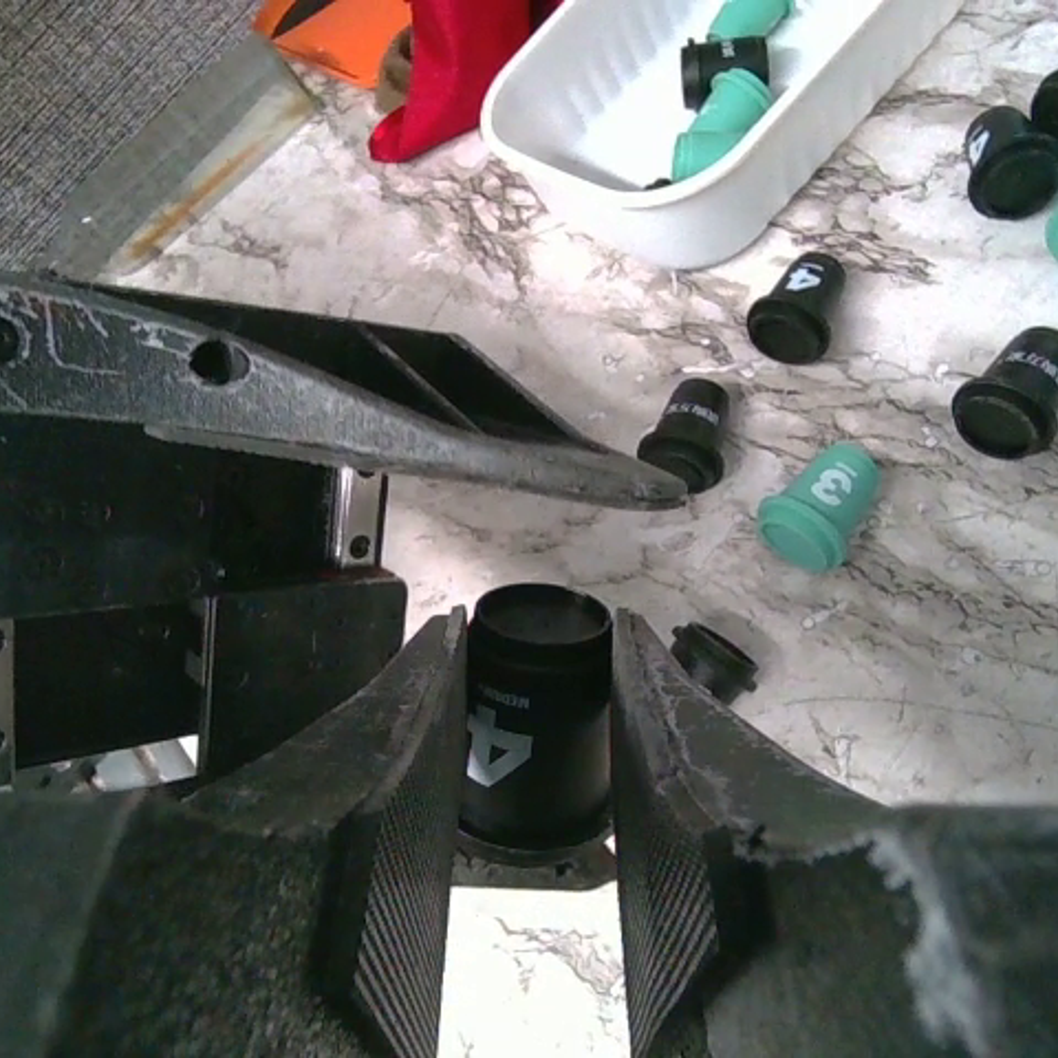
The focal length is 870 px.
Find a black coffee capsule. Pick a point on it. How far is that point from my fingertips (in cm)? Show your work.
Where the fingertips would meet: pixel (518, 639), depth ≈ 14.9 cm
Black coffee capsule: pixel (1003, 408), depth ≈ 29.8 cm
Forward = object depth − fingertip depth = 29.8 − 14.9 = 14.9 cm
Right of the fingertips ≈ 16.3 cm
Down from the fingertips ≈ -6.1 cm
Total distance = √(forward² + right² + down²) = √(14.9² + 16.3² + (-6.1)²) = 22.9 cm
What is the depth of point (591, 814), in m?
0.150
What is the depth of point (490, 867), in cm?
15.5
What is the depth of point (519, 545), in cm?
39.4
